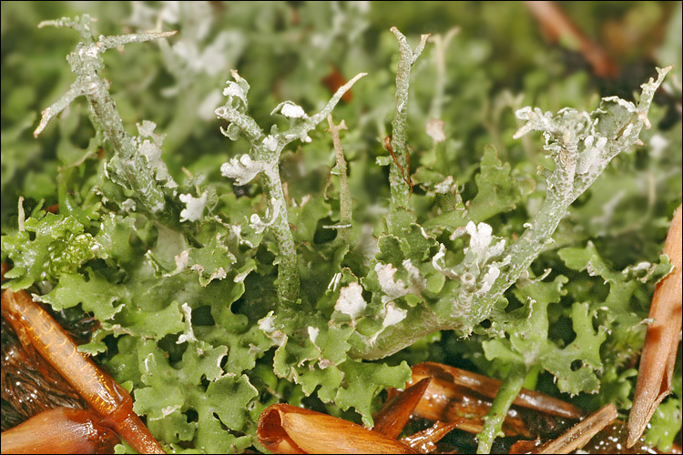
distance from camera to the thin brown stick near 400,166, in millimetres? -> 48 millimetres
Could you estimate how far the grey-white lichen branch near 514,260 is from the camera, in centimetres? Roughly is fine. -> 4 centimetres
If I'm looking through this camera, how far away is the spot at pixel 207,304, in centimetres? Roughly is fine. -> 5 centimetres
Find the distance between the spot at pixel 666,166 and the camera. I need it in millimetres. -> 61 millimetres
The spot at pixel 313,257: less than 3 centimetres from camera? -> no
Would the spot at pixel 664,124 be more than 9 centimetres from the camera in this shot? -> no
